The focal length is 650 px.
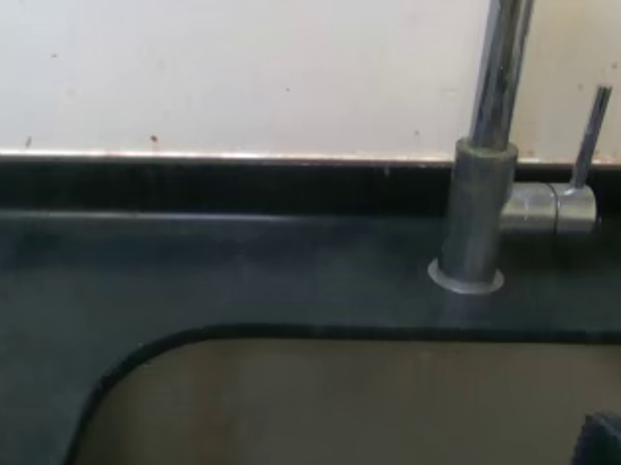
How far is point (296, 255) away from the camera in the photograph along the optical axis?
46.2 centimetres

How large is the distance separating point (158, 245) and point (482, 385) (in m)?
0.239

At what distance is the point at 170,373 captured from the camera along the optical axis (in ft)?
1.207

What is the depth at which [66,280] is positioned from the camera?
0.421 meters

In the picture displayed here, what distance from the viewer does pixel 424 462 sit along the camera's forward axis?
1.366ft

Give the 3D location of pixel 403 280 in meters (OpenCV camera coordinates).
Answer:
(0.061, 0.032, 0.439)

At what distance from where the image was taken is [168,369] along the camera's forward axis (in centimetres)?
36.7

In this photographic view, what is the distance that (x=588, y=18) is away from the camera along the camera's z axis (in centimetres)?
48.5

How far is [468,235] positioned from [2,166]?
0.357m

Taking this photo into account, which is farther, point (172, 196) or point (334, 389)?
point (172, 196)

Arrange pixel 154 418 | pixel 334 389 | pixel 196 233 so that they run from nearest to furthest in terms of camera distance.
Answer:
pixel 154 418, pixel 334 389, pixel 196 233

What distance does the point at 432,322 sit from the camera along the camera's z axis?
0.398 m

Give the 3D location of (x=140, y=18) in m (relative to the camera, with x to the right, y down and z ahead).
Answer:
(-0.127, -0.159, 0.469)

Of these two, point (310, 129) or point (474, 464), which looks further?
point (310, 129)

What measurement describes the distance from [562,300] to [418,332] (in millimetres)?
106

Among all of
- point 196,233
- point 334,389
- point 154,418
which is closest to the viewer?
point 154,418

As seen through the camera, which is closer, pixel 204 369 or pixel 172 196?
pixel 204 369

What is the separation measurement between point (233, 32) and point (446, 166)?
7.62 inches

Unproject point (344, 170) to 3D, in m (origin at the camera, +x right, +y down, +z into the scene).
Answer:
(0.025, -0.049, 0.508)

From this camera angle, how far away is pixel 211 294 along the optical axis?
1.357ft

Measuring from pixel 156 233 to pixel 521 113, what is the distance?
0.979ft

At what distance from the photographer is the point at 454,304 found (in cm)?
41.7

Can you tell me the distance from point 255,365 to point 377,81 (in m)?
0.240
